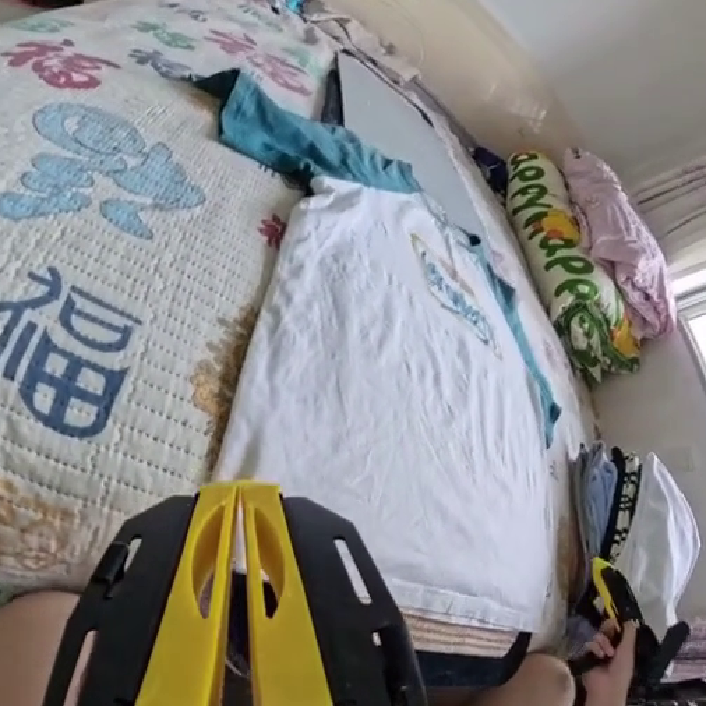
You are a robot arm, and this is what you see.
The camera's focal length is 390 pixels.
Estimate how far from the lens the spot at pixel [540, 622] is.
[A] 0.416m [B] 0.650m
[B] 0.650m
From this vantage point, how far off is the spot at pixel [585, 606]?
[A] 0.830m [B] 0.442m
[A] 0.830m
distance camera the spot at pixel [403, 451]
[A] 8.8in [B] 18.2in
[B] 18.2in
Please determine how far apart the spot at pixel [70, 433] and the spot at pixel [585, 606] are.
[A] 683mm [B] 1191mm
[B] 1191mm
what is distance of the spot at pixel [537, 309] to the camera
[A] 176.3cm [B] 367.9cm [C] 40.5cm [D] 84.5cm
[A] 176.3cm
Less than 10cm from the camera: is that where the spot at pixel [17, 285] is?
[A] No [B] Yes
[A] No
